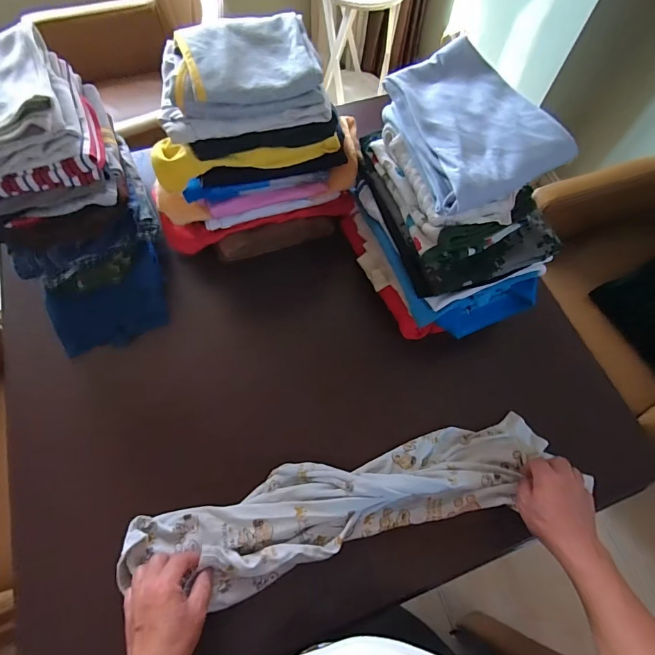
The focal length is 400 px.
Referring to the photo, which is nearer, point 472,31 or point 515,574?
point 515,574

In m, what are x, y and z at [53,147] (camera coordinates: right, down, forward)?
(-0.394, -0.259, 0.570)

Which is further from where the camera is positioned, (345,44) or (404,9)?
(345,44)

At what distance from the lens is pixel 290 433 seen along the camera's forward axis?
0.94 m

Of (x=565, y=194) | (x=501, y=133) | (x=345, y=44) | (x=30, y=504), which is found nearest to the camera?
(x=501, y=133)

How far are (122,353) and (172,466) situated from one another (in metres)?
0.25

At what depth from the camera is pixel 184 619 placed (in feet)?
1.52

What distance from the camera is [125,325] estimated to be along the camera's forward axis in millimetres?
733

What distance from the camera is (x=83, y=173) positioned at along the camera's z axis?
1.946 ft

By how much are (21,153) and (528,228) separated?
0.72m

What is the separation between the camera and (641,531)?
5.664 feet

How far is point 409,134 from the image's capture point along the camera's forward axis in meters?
0.52

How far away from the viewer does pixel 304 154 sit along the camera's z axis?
2.035 feet

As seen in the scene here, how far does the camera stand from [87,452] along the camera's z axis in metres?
0.71

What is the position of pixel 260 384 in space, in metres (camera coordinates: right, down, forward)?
(-0.161, 0.136, 0.956)

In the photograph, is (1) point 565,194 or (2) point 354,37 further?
(2) point 354,37

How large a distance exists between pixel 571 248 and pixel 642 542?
137.8 cm

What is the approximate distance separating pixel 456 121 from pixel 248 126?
11.10 inches

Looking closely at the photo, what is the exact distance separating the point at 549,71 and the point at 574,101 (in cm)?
35.8

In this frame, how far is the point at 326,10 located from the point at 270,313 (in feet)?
5.22

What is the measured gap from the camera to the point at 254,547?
0.57 meters

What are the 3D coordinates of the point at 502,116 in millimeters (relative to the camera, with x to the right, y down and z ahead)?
(221, -266, 502)

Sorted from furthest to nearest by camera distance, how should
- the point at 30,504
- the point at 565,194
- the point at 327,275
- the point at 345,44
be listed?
the point at 345,44, the point at 565,194, the point at 327,275, the point at 30,504
